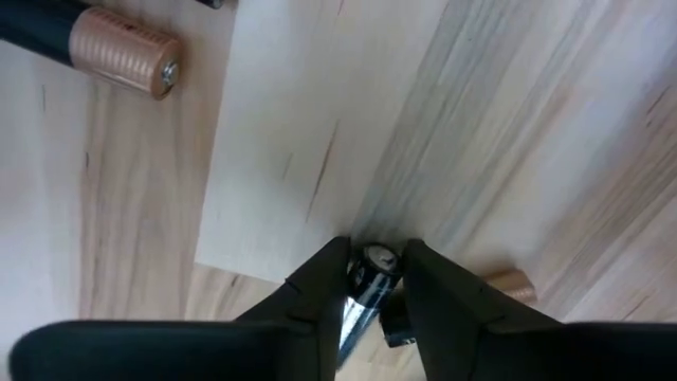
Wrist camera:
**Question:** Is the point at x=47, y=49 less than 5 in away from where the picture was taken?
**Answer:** Yes.

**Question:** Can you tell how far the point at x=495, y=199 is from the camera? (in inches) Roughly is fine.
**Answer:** 4 in.

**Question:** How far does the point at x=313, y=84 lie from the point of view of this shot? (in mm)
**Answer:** 78 mm.

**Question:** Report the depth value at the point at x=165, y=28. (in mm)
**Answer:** 72 mm.

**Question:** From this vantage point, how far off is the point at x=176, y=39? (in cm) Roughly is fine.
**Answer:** 7 cm.

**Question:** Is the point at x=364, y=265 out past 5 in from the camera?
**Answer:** No.

